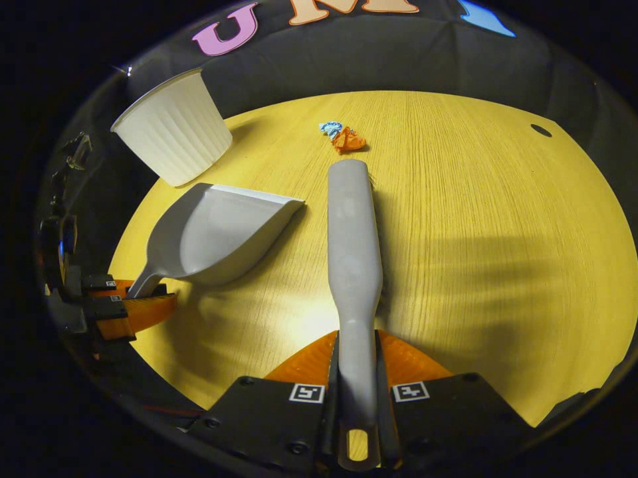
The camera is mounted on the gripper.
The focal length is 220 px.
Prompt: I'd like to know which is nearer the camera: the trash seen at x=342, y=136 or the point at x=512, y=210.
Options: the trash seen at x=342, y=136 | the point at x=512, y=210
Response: the point at x=512, y=210

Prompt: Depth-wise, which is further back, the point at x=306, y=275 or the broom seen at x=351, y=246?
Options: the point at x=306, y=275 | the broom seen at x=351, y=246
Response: the point at x=306, y=275

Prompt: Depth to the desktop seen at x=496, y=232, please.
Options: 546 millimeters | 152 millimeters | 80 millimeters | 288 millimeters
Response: 152 millimeters

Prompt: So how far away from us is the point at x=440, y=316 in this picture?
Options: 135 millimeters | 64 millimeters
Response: 135 millimeters

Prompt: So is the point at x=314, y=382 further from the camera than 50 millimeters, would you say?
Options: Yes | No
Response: Yes

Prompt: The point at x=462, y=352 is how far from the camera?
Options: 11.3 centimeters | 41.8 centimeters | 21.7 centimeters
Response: 11.3 centimeters

